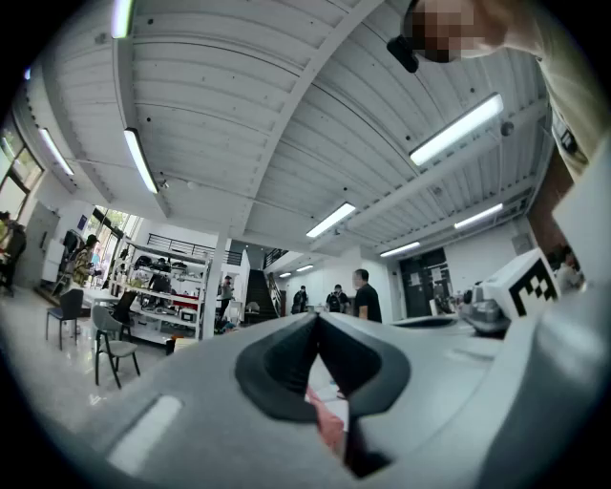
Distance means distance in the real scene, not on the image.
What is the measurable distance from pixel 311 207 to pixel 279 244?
5.604 feet

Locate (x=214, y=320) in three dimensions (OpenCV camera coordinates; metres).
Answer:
(-2.067, 1.672, 2.523)

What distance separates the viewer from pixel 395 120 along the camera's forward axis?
115.5 cm

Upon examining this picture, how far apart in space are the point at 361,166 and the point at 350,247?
119.88 inches

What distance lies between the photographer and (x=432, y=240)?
350.2cm

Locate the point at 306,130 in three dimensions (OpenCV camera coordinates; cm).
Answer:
(-4.5, -124.4, 136.0)

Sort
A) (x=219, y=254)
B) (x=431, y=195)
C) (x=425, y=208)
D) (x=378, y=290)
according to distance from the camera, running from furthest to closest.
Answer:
1. (x=378, y=290)
2. (x=219, y=254)
3. (x=425, y=208)
4. (x=431, y=195)

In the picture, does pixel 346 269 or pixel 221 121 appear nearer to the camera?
pixel 221 121

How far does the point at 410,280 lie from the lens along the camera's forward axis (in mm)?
4737

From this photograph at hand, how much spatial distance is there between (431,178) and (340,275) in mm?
3681

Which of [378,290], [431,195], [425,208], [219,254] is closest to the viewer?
[431,195]

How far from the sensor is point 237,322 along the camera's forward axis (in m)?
4.259

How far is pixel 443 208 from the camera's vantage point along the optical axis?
8.087ft

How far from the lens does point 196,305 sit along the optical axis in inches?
86.08

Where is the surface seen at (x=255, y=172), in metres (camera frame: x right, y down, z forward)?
(-0.806, -1.018, 1.894)

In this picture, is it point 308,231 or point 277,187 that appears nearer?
point 277,187

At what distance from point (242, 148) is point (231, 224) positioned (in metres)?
2.233

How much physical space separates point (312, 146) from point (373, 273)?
12.757ft

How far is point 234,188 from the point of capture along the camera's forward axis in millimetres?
2168

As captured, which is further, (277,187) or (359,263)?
(359,263)

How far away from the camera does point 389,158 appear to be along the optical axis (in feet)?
5.306

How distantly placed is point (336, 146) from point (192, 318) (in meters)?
3.572

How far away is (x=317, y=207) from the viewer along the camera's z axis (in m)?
2.716
